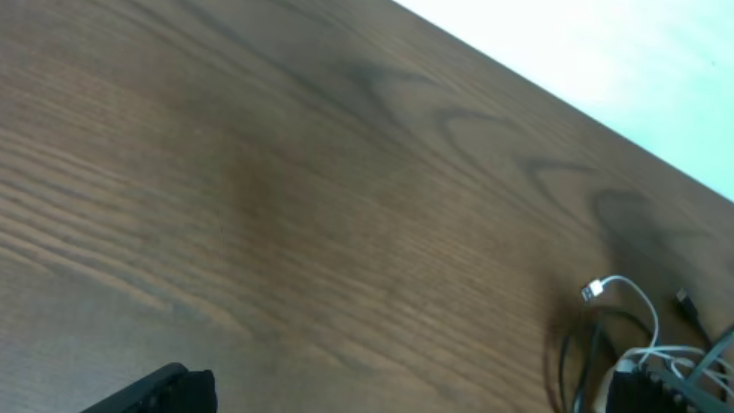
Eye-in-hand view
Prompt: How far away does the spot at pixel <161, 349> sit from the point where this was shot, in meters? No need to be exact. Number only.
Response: 0.35

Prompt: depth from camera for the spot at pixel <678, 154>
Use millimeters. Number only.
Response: 563

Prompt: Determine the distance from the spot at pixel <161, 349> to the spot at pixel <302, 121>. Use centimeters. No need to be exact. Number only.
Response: 21

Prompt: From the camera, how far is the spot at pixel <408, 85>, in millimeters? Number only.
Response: 477

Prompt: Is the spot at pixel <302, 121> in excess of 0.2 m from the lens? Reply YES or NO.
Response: YES

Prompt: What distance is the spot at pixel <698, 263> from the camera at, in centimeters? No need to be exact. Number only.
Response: 56

